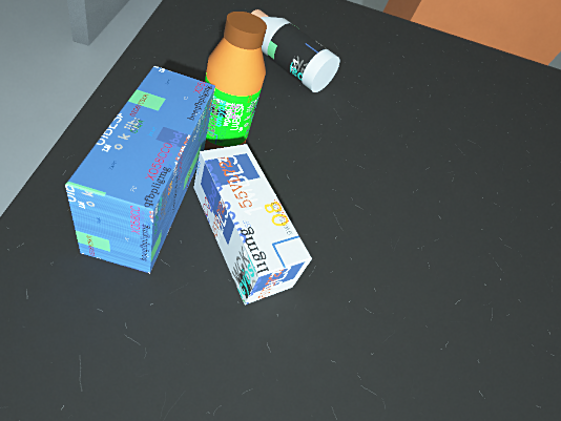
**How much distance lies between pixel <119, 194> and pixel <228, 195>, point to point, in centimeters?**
7.9

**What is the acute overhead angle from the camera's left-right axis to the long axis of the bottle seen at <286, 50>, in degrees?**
43

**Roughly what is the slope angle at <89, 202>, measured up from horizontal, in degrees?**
90

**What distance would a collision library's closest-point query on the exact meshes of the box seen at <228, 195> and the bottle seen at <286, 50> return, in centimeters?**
16.3

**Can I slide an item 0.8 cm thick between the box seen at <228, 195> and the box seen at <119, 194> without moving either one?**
no

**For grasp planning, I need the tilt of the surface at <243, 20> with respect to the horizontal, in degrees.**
0

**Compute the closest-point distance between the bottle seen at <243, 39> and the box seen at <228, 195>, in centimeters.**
2.6

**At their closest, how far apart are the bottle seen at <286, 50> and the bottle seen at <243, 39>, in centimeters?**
11.2

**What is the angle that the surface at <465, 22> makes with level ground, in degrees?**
90

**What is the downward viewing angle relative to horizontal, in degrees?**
50

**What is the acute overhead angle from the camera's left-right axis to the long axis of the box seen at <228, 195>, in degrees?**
63

